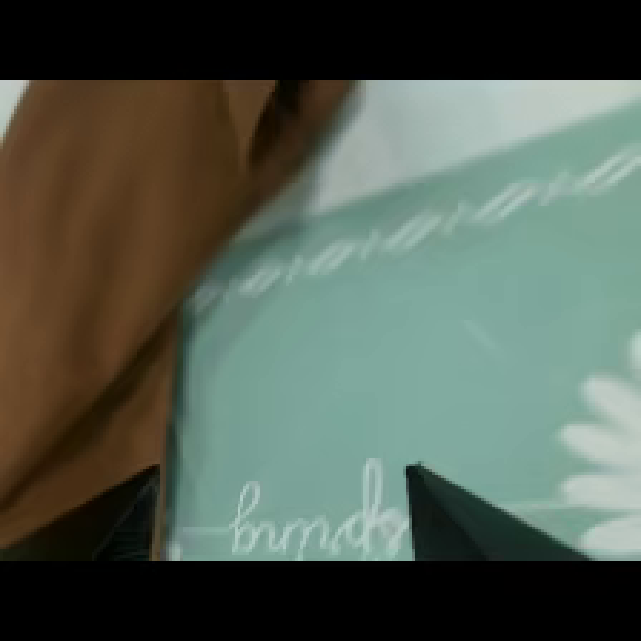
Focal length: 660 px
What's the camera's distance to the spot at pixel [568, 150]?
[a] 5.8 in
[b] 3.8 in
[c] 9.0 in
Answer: [c]
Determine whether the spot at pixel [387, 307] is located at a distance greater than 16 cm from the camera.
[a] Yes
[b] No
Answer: [a]
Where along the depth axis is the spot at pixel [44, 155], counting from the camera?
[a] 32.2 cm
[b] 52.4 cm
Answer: [a]
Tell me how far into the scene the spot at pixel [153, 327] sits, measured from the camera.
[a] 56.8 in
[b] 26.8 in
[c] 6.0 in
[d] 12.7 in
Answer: [d]
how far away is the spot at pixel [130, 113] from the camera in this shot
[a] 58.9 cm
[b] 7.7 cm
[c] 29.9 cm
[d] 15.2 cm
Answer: [c]
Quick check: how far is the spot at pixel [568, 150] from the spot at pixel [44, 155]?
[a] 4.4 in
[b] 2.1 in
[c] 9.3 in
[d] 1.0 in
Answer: [c]
